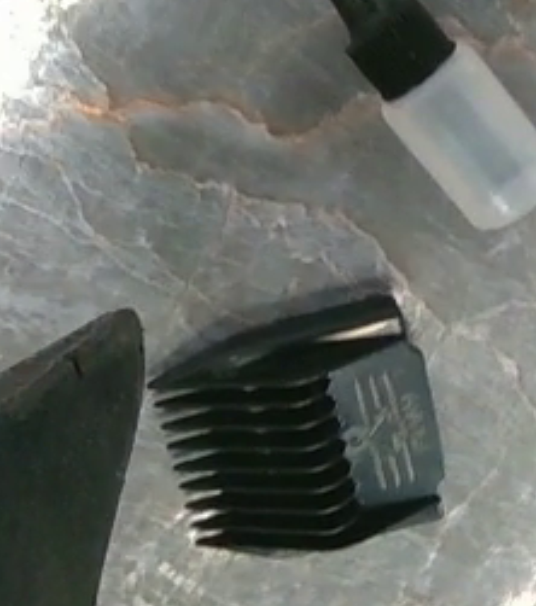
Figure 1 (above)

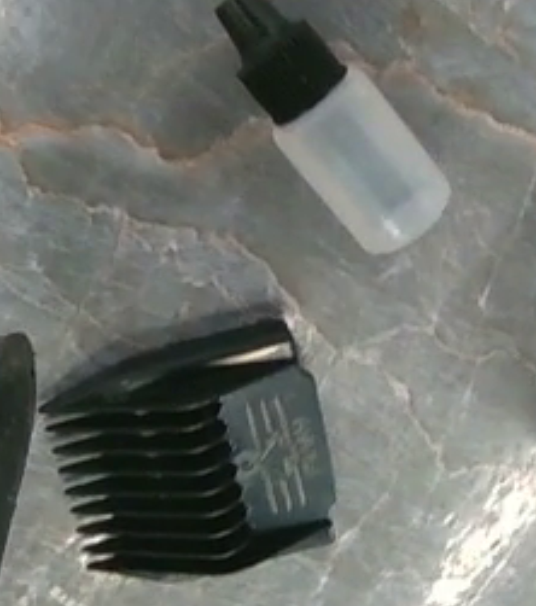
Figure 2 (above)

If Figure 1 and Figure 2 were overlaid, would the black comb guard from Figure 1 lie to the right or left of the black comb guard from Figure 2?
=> right
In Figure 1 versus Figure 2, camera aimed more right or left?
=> left
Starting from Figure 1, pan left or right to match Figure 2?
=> right
